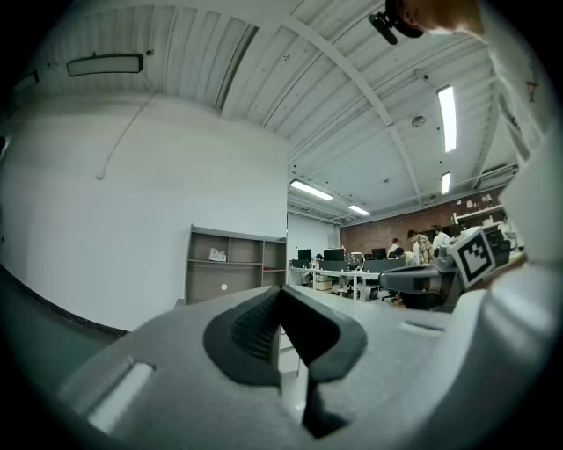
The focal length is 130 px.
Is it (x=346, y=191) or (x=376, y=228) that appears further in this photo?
(x=376, y=228)

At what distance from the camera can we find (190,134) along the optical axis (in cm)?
107.3

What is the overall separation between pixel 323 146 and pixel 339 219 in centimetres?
383.8

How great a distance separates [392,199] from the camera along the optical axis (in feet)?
12.268

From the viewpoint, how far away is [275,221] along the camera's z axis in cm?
147.0

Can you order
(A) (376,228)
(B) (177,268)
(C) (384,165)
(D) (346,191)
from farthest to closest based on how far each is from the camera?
(A) (376,228) → (D) (346,191) → (C) (384,165) → (B) (177,268)

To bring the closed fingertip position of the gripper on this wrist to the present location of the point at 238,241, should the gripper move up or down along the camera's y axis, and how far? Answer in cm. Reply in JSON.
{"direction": "down", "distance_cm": 10.9}

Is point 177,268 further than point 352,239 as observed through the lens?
No

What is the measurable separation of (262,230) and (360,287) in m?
3.420

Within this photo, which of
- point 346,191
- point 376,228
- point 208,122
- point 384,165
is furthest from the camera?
point 376,228

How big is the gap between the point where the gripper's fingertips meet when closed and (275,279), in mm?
1317

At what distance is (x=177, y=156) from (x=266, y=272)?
4.693 feet

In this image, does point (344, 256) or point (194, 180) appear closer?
point (194, 180)

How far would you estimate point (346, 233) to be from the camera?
5674 millimetres

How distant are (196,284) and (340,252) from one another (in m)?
2.933

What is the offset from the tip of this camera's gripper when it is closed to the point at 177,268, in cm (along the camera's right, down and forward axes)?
(-83.6, 30.1, 75.3)

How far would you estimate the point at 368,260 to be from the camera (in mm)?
2363

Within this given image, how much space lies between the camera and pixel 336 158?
7.446ft

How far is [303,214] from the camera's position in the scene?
464.4 cm

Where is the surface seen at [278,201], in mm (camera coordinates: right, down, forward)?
(-41, -261, 1540)

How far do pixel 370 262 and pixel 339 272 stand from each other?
0.703m

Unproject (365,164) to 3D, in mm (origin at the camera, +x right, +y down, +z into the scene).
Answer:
(1735, -1230, 2358)

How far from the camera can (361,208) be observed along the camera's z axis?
3830mm

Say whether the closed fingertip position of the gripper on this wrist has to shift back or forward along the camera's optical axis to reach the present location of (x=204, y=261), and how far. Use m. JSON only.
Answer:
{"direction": "forward", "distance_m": 0.776}

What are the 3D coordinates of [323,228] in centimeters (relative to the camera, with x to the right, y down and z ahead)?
(173.9, 17.9, 543.0)

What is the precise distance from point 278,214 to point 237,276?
0.790m

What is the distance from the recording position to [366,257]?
421.0 centimetres
